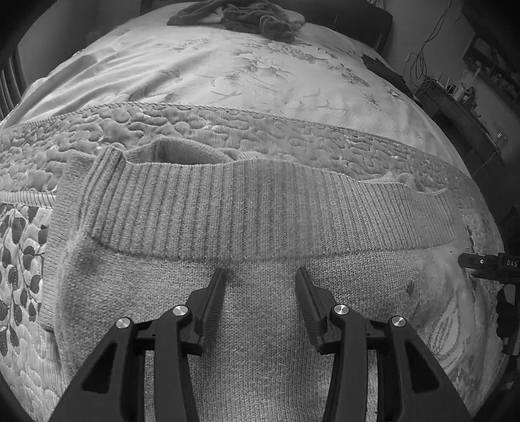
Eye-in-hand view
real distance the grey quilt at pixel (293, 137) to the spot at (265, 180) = 142mm
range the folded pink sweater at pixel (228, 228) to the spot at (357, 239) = 95mm
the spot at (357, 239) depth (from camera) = 138mm
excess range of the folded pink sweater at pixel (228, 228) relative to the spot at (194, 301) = 44mm
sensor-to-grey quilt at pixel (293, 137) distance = 253mm
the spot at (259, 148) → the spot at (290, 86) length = 219mm
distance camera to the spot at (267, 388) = 97mm
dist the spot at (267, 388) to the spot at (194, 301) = 81mm
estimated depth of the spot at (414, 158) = 300mm
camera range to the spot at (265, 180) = 147mm
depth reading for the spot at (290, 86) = 329mm
